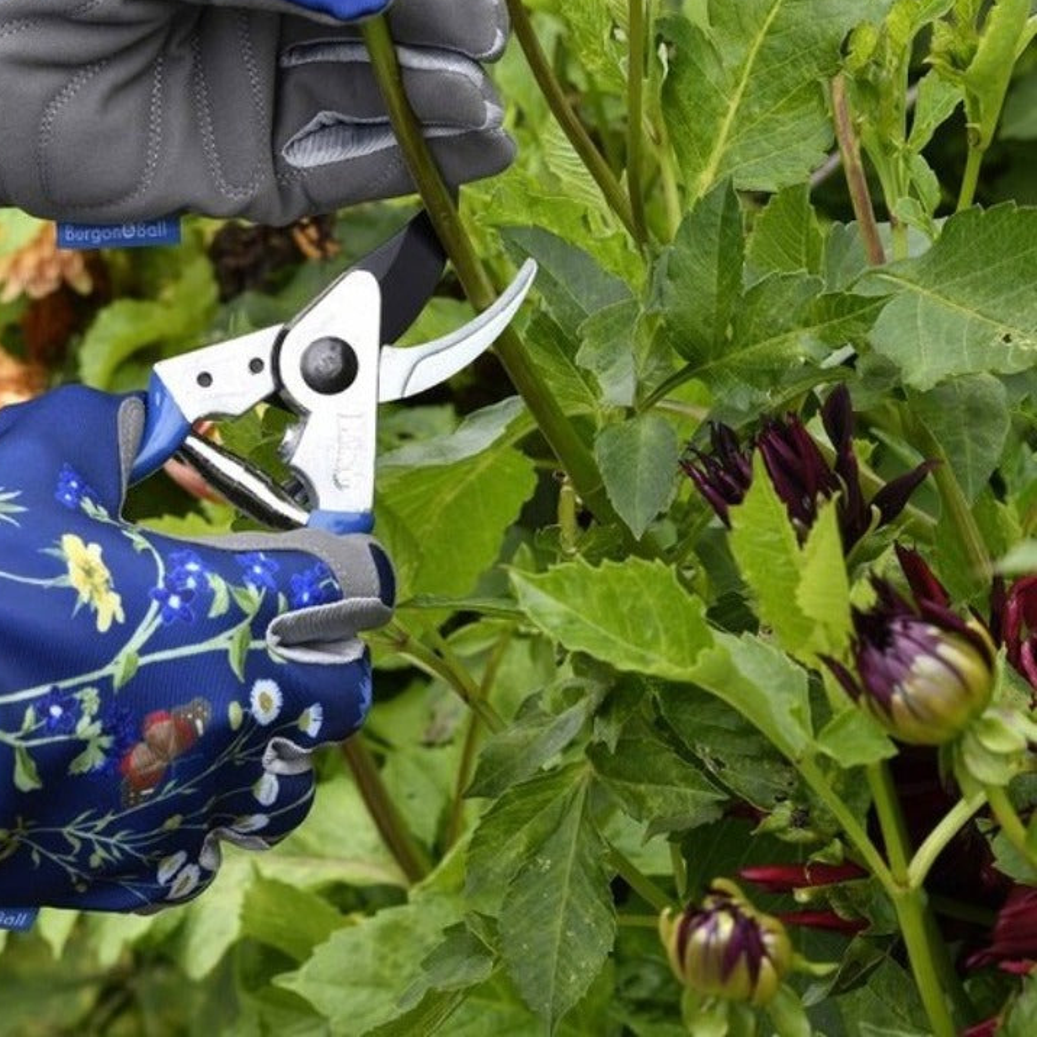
Input: the pruning shears at 320,384 how wide
Use m. No need to be exact. Just the number.
Output: 0.06
